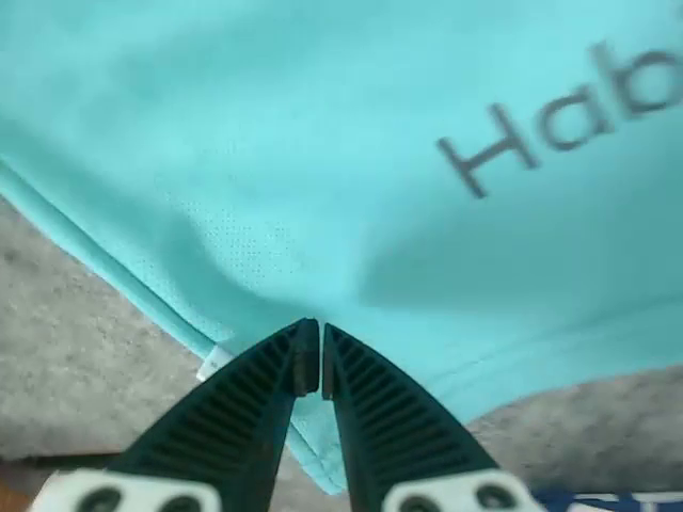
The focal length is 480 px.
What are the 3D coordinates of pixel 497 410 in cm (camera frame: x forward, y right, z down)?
(17.0, 5.1, 5.4)

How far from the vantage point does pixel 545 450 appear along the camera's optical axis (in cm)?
18.0

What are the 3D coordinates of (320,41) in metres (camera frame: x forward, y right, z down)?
(0.108, -0.007, -0.048)

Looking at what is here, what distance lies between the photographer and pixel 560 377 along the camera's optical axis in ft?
0.513

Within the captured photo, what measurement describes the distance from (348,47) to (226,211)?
0.185 ft

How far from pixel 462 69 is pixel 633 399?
0.123 meters

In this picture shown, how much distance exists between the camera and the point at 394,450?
0.087 meters

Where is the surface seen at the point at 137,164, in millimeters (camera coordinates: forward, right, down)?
(131, -59, -25)

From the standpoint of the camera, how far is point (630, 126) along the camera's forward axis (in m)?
0.110

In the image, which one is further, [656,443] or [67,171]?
[656,443]

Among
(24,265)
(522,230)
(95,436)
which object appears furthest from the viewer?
(95,436)

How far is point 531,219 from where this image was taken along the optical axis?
0.126 metres

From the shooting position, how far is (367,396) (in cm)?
10.2

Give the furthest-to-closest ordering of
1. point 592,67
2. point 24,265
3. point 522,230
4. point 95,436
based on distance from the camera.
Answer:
point 95,436
point 24,265
point 522,230
point 592,67

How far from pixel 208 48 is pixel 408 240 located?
6.9cm

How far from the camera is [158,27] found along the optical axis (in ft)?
0.362

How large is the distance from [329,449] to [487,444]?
0.196 feet

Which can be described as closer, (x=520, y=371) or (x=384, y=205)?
(x=384, y=205)

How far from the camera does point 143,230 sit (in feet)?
0.472

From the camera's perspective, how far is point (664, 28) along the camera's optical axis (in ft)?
0.324

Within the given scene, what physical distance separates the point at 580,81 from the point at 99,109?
0.380 ft

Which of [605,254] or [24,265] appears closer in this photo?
[605,254]

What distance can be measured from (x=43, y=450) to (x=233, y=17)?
22.0 cm
